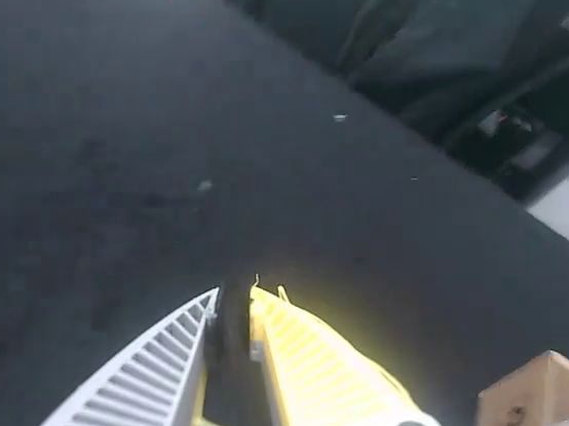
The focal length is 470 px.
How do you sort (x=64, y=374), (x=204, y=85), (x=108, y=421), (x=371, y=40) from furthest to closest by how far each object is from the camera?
(x=371, y=40) > (x=204, y=85) > (x=64, y=374) > (x=108, y=421)

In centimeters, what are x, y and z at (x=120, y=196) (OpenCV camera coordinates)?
(-8.2, -0.8, 23.2)

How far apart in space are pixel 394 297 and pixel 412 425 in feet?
0.627

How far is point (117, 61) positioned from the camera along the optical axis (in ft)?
0.992

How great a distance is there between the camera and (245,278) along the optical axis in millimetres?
233

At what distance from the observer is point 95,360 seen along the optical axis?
17.9 cm

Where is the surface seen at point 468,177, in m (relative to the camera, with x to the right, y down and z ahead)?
(0.150, -0.029, 0.385)

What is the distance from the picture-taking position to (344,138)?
1.149 feet

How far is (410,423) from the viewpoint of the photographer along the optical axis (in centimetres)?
7.8

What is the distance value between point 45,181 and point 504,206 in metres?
0.328

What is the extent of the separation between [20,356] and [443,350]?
20.2 centimetres

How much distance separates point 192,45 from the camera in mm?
347

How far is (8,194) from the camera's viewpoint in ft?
0.690

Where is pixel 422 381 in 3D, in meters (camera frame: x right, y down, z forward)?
(0.069, 0.085, 0.236)

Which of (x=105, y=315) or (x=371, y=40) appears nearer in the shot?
(x=105, y=315)

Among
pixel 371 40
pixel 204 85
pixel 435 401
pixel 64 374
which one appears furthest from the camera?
pixel 371 40

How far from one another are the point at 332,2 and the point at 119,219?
1.481ft

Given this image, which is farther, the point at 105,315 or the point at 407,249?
the point at 407,249

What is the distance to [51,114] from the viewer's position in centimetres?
25.2

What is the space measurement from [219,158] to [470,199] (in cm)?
20.3

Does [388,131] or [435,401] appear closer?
[435,401]

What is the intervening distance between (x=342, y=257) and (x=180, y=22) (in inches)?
8.87

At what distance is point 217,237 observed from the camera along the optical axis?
0.239 m
